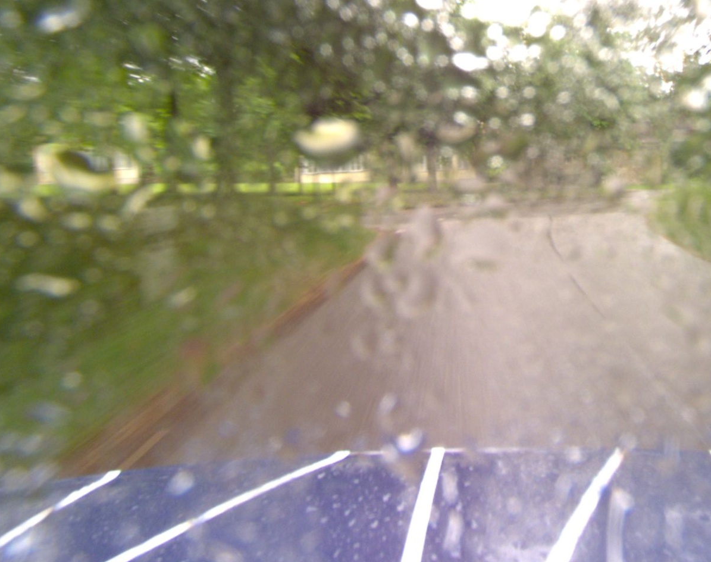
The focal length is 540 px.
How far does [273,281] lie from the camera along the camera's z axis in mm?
8392

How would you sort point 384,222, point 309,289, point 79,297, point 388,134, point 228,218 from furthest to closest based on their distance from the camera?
point 388,134 > point 384,222 > point 228,218 > point 309,289 > point 79,297

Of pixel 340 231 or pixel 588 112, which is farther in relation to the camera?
pixel 588 112

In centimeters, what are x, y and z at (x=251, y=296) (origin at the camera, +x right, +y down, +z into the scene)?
(-126, 16, 742)

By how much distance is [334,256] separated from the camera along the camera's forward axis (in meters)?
10.4

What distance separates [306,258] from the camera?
10081 millimetres

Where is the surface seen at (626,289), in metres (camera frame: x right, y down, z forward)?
(4.14, 0.16, 7.87)

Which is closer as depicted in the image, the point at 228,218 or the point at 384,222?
the point at 228,218

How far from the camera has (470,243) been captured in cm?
1425

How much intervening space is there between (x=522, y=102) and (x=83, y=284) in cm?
3428

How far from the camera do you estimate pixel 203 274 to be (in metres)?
8.18

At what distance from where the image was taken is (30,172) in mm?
47689

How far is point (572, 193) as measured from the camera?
40.5 m

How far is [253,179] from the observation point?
173 feet

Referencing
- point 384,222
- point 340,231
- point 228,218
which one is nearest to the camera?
point 228,218

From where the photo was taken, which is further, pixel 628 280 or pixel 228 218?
pixel 228 218

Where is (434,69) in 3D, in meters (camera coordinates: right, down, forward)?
(4.66, -12.14, 29.60)

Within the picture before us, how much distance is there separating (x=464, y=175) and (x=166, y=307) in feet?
159

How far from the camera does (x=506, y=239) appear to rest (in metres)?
15.1

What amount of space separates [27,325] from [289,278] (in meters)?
3.39

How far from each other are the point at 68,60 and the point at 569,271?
1129 centimetres

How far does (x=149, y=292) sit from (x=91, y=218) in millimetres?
2972

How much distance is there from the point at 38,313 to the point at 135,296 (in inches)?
40.2
